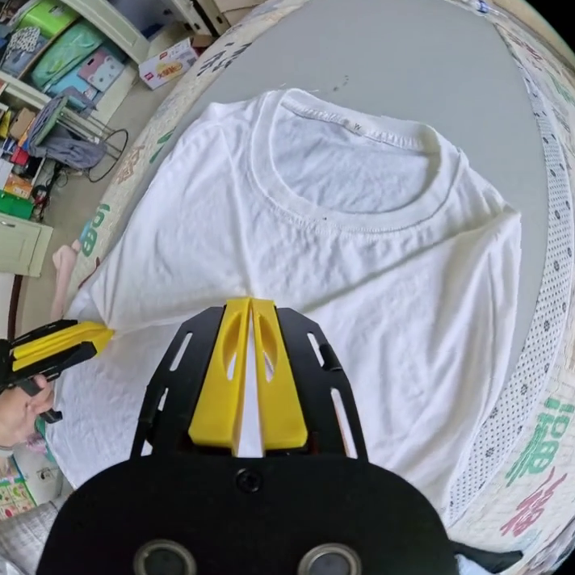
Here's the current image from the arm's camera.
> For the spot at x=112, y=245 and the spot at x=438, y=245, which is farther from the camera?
the spot at x=112, y=245
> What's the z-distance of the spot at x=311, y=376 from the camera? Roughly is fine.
~8 cm
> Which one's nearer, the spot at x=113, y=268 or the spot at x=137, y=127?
the spot at x=113, y=268
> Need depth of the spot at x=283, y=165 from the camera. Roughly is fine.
~20 cm
